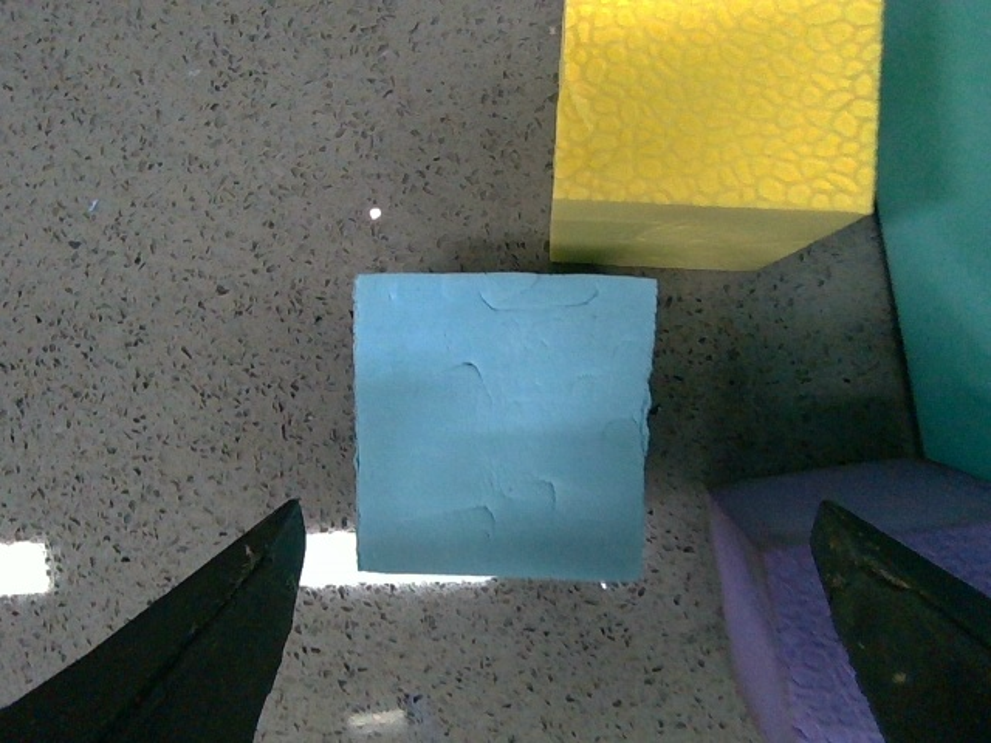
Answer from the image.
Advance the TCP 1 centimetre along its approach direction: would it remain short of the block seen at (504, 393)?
yep
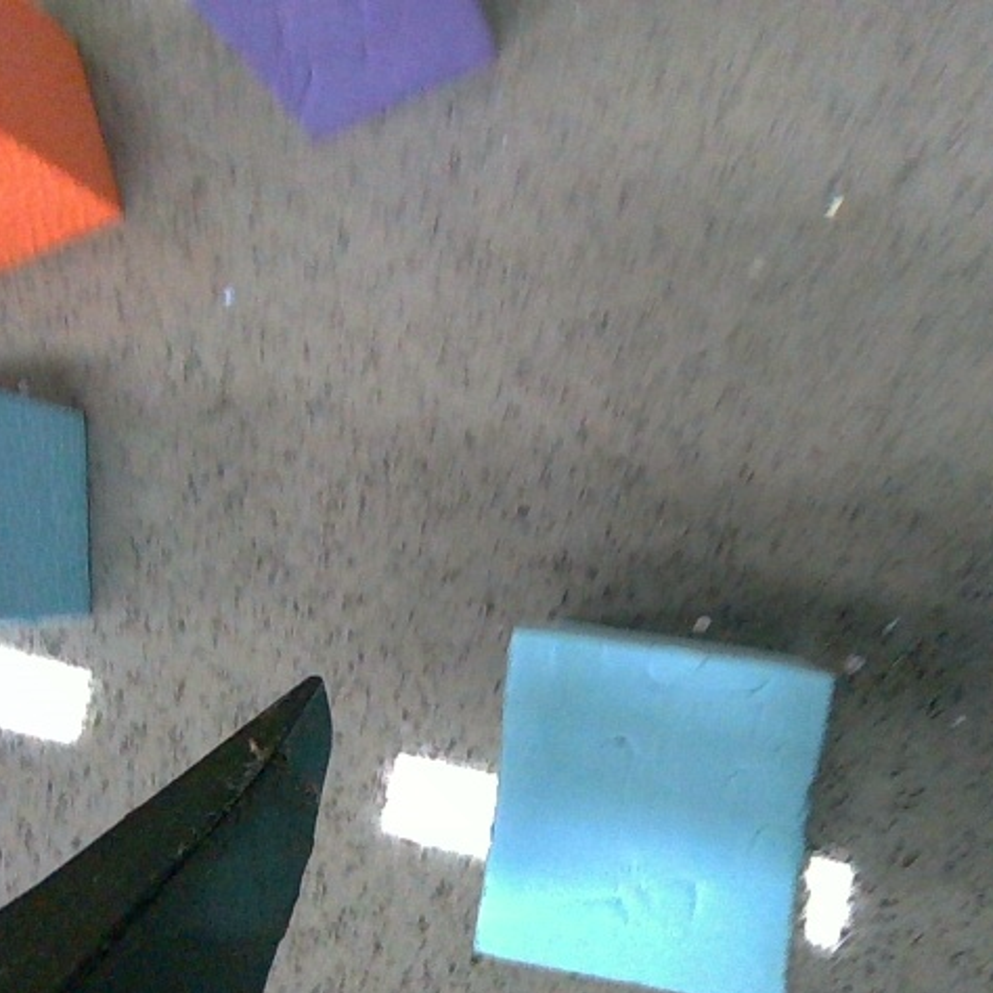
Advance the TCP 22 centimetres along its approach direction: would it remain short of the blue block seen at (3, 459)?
nope
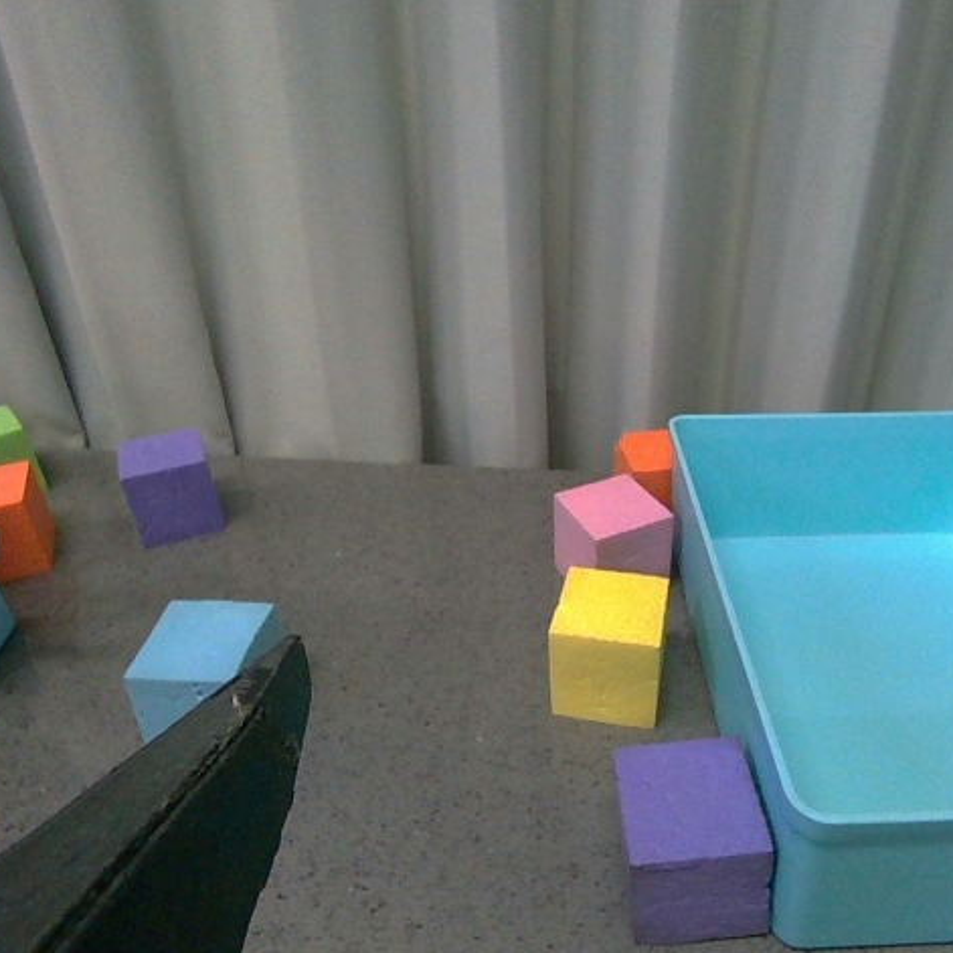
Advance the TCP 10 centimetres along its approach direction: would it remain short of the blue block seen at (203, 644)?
yep
